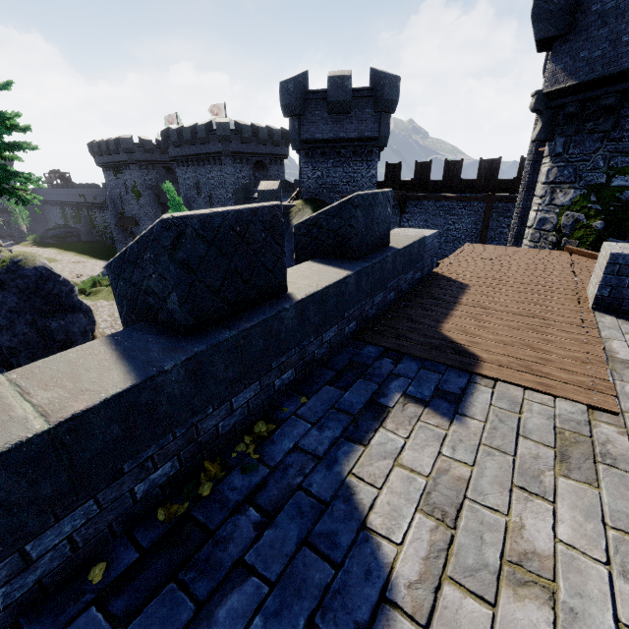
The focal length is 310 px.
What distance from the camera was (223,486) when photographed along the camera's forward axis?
253 cm

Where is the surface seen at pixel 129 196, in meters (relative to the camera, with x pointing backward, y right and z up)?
(-48.22, -28.40, 18.16)

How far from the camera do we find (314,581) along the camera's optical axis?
193 cm

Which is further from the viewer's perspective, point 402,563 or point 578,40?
point 578,40

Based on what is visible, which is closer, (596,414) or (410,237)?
(596,414)

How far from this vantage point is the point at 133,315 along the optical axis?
3.12 m

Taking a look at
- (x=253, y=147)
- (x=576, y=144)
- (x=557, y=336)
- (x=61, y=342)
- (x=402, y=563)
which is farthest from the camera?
(x=253, y=147)

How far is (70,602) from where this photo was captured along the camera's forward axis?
73.4 inches

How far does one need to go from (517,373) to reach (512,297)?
9.46ft

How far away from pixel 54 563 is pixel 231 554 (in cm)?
104

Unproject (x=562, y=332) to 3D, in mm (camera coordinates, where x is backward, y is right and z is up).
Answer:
(-4719, 3723, -273)

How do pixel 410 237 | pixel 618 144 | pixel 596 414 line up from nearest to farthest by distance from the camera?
pixel 596 414
pixel 410 237
pixel 618 144

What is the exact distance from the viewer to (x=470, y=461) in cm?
270

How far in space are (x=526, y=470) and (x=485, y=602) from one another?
1.15m

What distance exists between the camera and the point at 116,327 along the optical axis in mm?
23219

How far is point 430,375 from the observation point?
152 inches

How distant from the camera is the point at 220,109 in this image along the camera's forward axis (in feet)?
143

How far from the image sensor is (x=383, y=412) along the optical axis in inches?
131

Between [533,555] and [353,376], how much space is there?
7.30 ft

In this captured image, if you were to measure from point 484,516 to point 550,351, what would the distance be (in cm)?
296

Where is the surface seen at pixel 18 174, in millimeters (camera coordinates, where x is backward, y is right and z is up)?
(-13906, -13102, 6193)

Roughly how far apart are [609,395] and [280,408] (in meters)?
3.55

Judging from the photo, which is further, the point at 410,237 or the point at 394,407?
the point at 410,237
